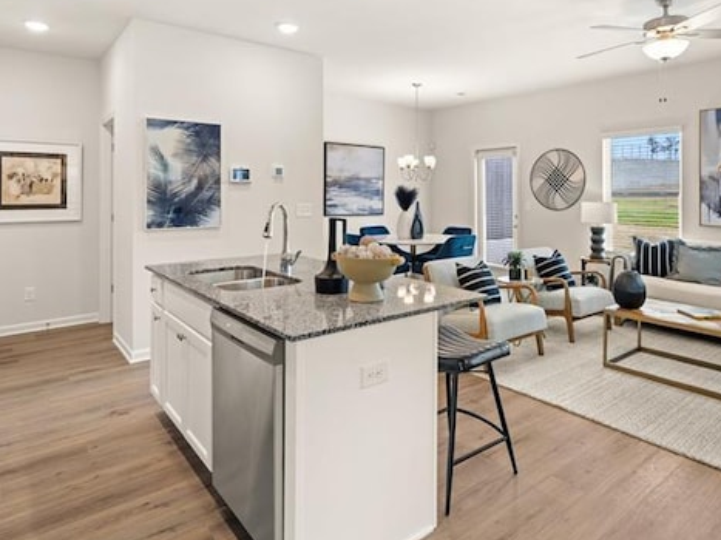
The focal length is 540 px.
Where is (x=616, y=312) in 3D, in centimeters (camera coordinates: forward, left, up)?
(407, -201, -33)

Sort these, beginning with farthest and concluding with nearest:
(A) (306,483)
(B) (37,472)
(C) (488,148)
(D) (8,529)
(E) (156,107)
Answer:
(C) (488,148), (E) (156,107), (B) (37,472), (D) (8,529), (A) (306,483)

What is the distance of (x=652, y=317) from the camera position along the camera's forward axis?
12.5 ft

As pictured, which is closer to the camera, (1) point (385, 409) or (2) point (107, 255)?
(1) point (385, 409)

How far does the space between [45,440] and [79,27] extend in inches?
133

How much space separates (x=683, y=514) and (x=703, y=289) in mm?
3231

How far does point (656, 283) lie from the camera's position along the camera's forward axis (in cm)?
511

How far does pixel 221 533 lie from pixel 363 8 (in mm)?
3612

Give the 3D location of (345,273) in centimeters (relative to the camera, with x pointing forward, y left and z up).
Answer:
(215, 6, -2)

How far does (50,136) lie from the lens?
5611mm

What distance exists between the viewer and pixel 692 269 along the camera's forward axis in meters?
5.01

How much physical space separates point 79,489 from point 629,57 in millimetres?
5761

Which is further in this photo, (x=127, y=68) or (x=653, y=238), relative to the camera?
(x=653, y=238)

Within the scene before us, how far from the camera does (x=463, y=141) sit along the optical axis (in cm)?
819

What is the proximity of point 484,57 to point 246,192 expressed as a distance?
2.73 metres

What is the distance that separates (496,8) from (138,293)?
3581mm

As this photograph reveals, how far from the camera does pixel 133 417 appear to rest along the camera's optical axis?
3.40 meters

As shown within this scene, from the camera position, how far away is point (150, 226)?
453 cm

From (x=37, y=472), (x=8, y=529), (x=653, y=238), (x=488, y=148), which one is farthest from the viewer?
(x=488, y=148)

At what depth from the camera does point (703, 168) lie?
17.7ft

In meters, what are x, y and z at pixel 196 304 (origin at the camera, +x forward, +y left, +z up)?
(2.59, 0.75, -0.16)

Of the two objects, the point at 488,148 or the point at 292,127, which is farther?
the point at 488,148

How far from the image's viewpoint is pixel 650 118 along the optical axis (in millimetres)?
5816
